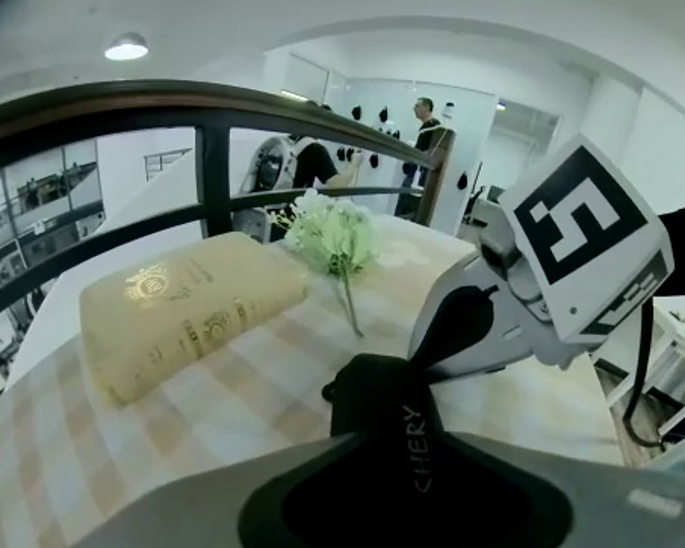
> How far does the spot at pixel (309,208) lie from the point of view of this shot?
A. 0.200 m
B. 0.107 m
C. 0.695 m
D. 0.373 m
D
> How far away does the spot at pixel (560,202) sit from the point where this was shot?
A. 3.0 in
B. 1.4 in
A
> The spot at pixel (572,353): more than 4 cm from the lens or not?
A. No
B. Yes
B
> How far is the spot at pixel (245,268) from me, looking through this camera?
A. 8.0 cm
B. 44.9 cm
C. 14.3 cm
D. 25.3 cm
D
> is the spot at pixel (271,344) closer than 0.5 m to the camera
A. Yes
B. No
A
